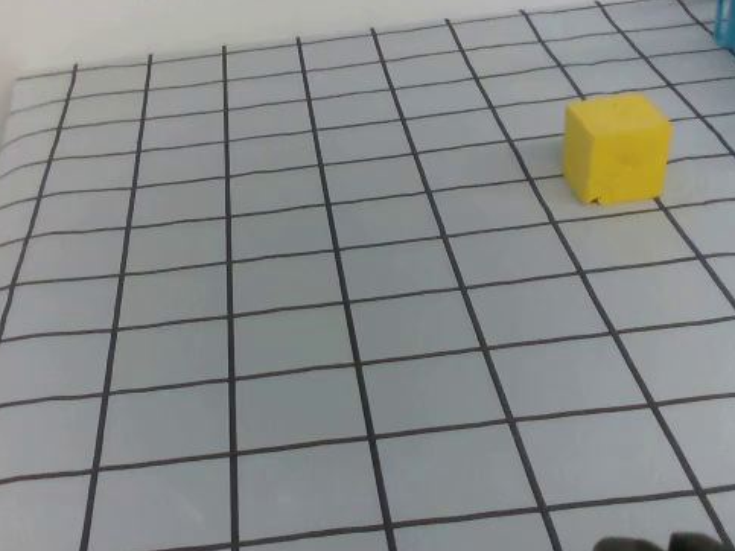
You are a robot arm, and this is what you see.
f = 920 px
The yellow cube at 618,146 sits 42.4 centimeters from the camera.
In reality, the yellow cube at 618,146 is 4.8 centimeters wide.
